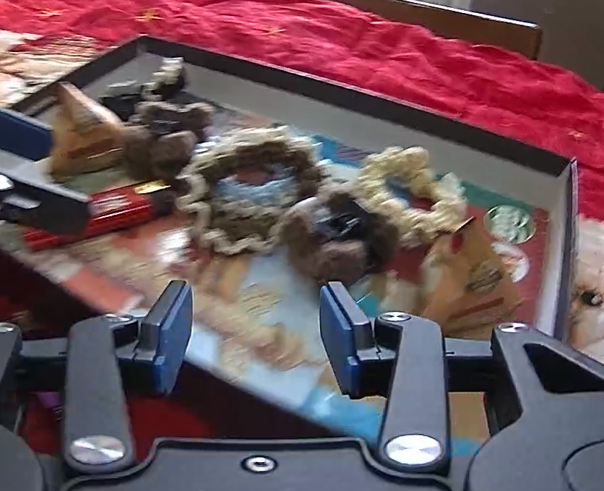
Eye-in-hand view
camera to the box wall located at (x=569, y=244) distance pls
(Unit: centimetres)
24.2 cm from the camera.
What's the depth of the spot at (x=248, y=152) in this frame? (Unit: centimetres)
About 27.9 cm from the camera.
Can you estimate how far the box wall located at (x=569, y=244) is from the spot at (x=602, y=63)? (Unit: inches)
Estimated: 45.1 in.
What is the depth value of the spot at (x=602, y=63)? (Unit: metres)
Approximately 1.114 m.
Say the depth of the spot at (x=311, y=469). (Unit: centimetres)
Close to 5.9 cm.
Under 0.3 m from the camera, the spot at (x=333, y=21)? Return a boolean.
False
